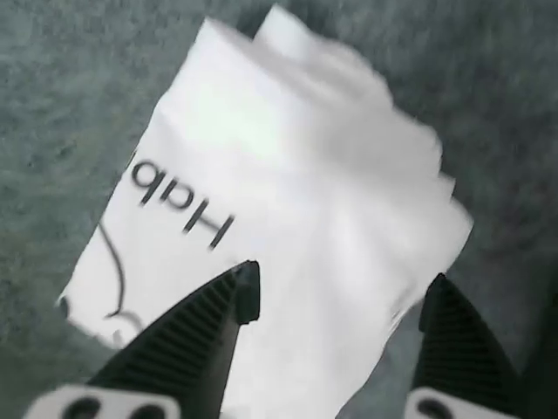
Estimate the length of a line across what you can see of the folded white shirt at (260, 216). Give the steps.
True size ≈ 16.3 cm
Edges: (138, 143), (411, 308)
Apparent size = √((411 − 138)² + (308 − 143)²) = 319 px
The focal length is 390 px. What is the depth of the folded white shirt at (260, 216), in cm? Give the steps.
Depth = focal length × true size ÷ apparent size = 390 × 16.3 ÷ 319 = 19.9 cm
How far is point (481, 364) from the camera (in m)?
0.085
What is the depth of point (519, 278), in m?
0.190
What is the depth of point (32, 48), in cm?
21.6
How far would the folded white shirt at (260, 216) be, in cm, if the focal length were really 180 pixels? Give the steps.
Depth = focal length × true size ÷ apparent size = 180 × 16.3 ÷ 319 = 9.2 cm
